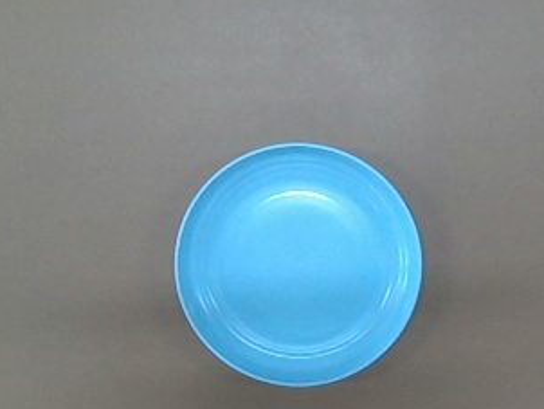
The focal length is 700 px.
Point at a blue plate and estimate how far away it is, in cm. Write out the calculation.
Location: (296, 267)
Opposite edges: (173, 264), (422, 264)
Size in pixels = 422 - 173 = 249 px
True size ≈ 19.9 cm
Distance = focal length * true size / size in pixels = 700 * 19.9 / 249 = 55.9 cm
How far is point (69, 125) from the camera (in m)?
0.569
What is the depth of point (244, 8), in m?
0.554
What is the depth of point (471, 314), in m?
0.588
